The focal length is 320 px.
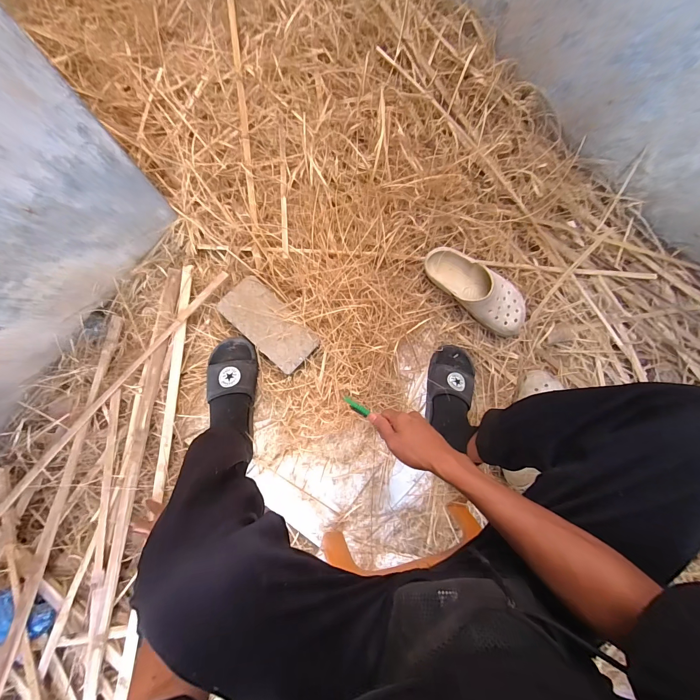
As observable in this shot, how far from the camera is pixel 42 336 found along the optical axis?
60.8 centimetres

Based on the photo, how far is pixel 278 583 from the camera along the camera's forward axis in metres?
0.27

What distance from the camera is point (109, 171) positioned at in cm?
50.7

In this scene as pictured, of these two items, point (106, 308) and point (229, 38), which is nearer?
point (106, 308)

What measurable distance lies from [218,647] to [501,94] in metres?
1.04

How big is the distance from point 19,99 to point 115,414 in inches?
20.52

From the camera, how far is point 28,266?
0.50 m

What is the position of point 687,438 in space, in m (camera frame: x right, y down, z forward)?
(0.349, 0.091, 0.336)

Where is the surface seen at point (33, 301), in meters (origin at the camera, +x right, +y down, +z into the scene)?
(-0.530, -0.081, 0.543)

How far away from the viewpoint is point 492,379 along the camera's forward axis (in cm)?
75.3

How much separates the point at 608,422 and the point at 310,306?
1.770 feet

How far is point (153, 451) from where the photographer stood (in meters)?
0.70

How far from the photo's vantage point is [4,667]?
0.60 metres

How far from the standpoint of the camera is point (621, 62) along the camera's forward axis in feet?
2.05

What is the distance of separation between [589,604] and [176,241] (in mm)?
871

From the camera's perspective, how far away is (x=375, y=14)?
726 mm

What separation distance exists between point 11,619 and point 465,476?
0.88 m

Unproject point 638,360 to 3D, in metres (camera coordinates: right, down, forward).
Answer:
(0.713, 0.027, 0.804)

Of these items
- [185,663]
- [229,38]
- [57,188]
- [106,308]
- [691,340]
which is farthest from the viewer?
[691,340]

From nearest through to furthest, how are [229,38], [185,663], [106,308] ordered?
1. [185,663]
2. [106,308]
3. [229,38]

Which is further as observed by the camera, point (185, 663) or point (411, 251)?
point (411, 251)

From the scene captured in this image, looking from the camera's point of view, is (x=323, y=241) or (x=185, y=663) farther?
(x=323, y=241)

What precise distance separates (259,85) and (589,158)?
2.593 feet
